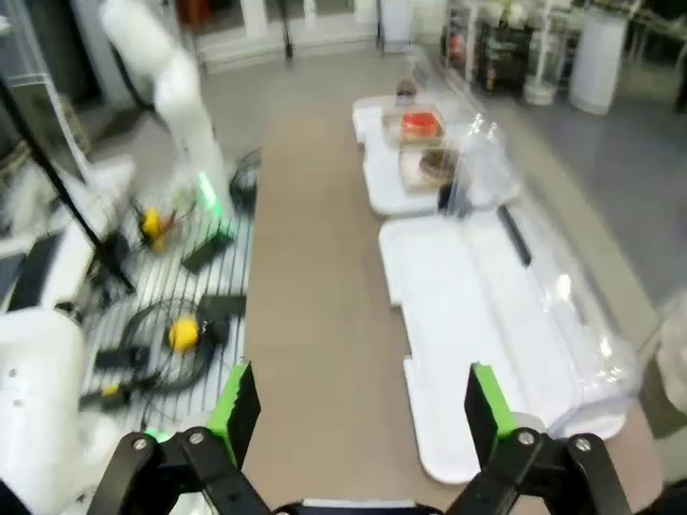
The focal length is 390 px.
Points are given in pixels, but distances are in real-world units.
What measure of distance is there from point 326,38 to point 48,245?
3.921 meters

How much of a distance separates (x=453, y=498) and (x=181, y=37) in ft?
14.829

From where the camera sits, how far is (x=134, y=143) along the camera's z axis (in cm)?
297.7

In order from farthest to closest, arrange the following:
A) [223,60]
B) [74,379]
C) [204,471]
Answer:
1. [223,60]
2. [74,379]
3. [204,471]

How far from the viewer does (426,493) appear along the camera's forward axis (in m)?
0.431

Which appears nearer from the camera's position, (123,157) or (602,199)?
(602,199)

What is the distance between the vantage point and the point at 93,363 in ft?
2.467

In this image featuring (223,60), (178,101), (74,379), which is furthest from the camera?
(223,60)

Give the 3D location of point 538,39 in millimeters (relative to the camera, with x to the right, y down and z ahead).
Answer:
(1643, -1937, 2616)

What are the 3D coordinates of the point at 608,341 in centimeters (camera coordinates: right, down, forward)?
(28.4, 8.0, 34.8)

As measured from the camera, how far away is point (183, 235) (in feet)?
3.351

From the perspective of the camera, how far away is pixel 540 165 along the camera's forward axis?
216.3 centimetres

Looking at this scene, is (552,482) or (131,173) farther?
(131,173)

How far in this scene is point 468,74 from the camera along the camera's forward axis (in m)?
3.025

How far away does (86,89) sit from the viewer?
143.41 inches

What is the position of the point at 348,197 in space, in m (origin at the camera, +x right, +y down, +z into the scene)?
(0.008, -0.147, 0.815)

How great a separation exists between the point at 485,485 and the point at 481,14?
3385 millimetres

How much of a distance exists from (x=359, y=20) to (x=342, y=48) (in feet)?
1.258

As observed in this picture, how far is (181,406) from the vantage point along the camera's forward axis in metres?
0.694

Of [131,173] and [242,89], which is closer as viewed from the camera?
[131,173]

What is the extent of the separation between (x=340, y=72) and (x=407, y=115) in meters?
2.898

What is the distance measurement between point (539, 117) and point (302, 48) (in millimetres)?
2694

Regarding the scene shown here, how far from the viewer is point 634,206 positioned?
190.6 cm
